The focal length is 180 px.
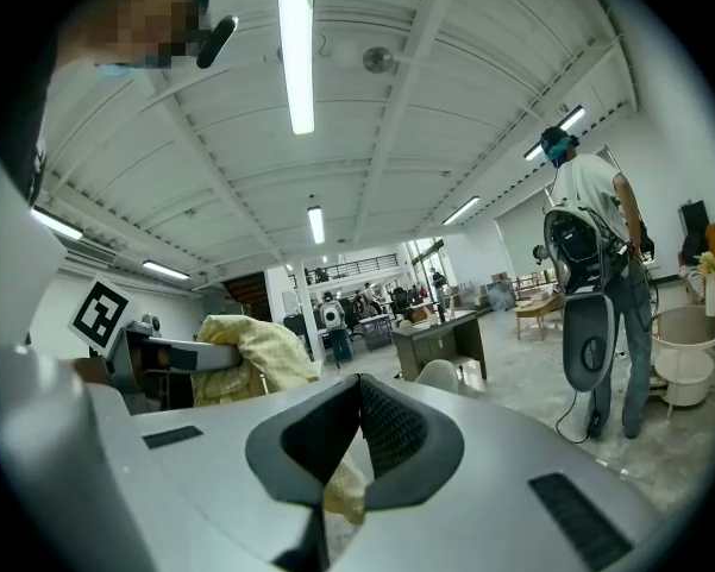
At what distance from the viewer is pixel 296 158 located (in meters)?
1.777

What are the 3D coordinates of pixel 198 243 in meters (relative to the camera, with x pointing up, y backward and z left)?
(0.793, -2.638, 2.910)

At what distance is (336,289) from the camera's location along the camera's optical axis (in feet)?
15.897

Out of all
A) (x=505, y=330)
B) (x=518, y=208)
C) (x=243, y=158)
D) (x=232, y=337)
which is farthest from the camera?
(x=518, y=208)

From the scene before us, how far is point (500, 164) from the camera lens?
230.9 cm

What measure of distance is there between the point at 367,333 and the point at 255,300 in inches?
129.37

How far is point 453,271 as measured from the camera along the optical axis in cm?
488.1

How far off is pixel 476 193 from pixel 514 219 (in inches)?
49.27

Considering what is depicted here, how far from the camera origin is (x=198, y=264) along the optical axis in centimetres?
323.7

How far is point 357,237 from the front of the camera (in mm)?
4020

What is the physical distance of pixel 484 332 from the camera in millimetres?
2859

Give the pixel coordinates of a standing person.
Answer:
(601, 196)

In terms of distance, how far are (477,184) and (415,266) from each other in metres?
2.688

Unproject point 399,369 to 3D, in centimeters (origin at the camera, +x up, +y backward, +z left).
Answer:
(-127.9, -256.2, -63.5)

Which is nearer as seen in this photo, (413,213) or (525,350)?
(525,350)

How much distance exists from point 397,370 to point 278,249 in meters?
3.373

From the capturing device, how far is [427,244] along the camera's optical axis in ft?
16.087

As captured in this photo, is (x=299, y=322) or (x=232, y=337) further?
(x=299, y=322)
